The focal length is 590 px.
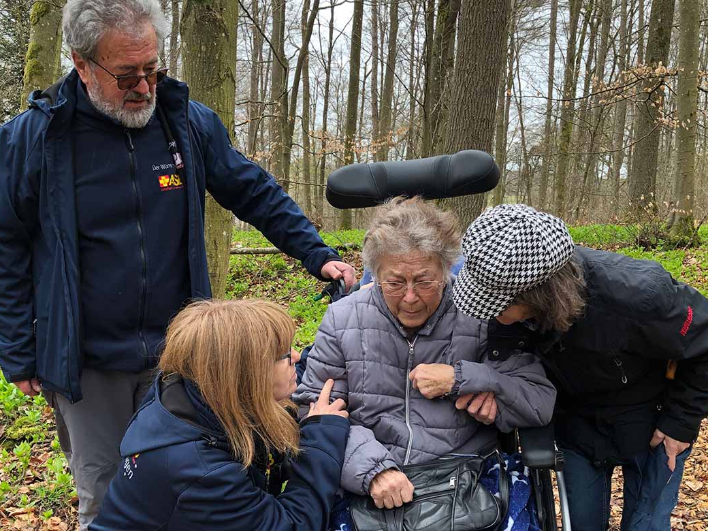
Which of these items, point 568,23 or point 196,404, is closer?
point 196,404

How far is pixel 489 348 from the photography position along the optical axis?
2.06m

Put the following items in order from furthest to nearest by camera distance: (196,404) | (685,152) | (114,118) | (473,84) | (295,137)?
(295,137) → (685,152) → (473,84) → (114,118) → (196,404)

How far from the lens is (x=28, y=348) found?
2.05 meters

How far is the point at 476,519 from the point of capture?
1.76 m

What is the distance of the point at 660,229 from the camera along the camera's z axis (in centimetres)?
818

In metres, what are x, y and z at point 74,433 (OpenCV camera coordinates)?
(-1.01, 0.61, 2.15)

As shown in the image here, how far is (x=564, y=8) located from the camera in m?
14.9

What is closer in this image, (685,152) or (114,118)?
(114,118)

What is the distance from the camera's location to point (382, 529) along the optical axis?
1.76m

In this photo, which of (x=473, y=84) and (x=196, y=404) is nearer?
(x=196, y=404)

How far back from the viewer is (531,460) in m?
1.87

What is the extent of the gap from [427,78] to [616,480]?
21.4 ft

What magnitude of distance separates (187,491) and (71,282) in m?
0.85

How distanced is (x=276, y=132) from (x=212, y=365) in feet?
38.6

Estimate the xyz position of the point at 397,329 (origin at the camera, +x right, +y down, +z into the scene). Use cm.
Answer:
(16, 24, 216)

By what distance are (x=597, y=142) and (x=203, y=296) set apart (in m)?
15.0

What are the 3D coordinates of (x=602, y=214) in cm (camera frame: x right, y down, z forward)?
(721, -149, 1685)

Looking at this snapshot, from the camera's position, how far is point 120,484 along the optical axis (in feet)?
5.45

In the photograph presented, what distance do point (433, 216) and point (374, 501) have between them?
979 millimetres

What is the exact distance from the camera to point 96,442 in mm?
2164

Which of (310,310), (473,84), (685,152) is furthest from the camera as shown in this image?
(685,152)

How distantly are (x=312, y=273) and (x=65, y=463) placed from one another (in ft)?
6.44
